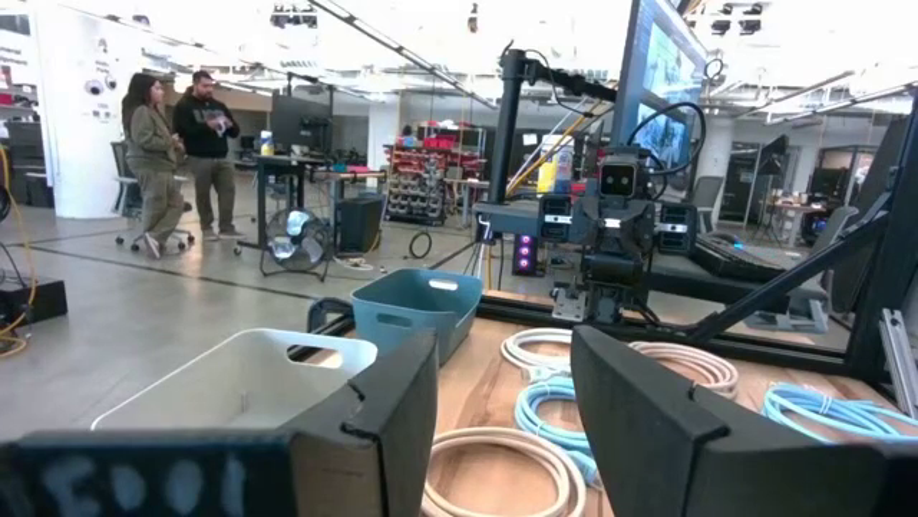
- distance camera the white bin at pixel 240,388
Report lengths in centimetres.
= 44.3
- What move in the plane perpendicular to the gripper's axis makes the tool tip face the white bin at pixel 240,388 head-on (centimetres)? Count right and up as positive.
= (-22.5, -20.8)
